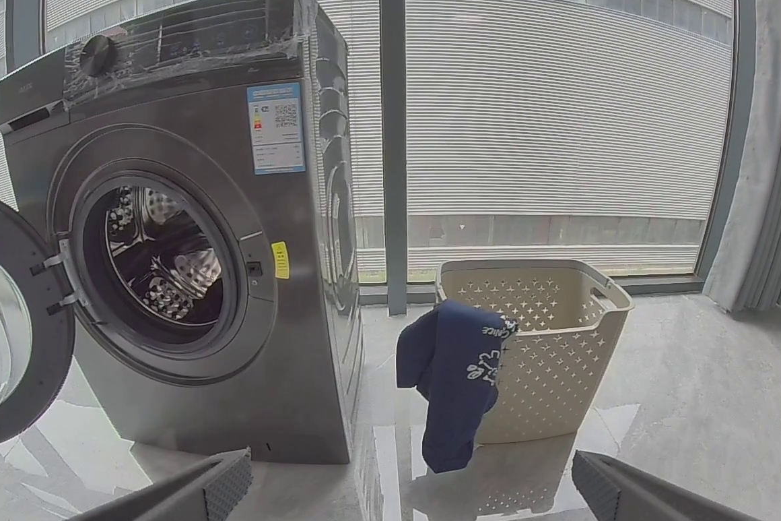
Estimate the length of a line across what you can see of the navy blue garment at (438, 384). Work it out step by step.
True size ≈ 19.4 cm
Opposite edges: (396, 373), (495, 400)
Apparent size = sqrt((495 - 396)^2 + (400 - 373)^2) = 103 px
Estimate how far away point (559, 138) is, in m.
1.15
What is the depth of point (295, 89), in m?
0.38
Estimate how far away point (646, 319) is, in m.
1.18
